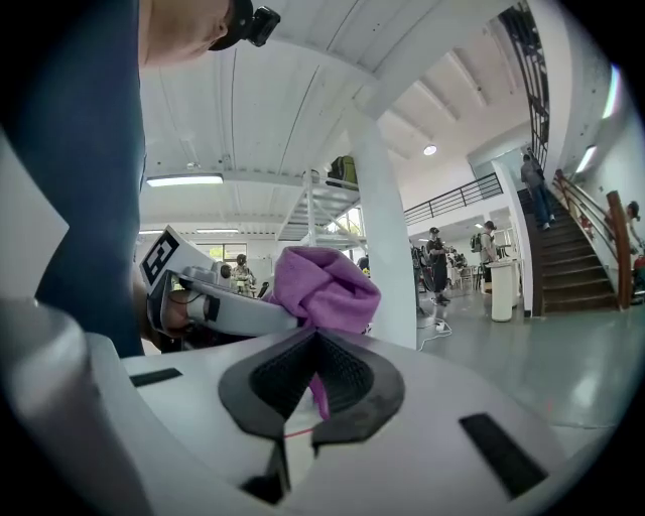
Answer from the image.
What's the camera depth reading for the surface at [226, 130]?
(A) 1.36 metres
(B) 0.89 metres
(A) 1.36 metres

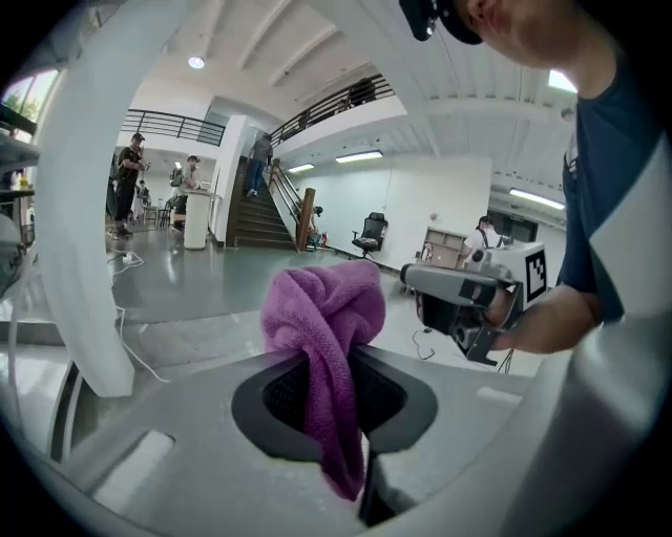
What's the camera depth reading for the surface at [302, 135]?
(A) 3.01 metres
(B) 5.34 metres
(A) 3.01 metres

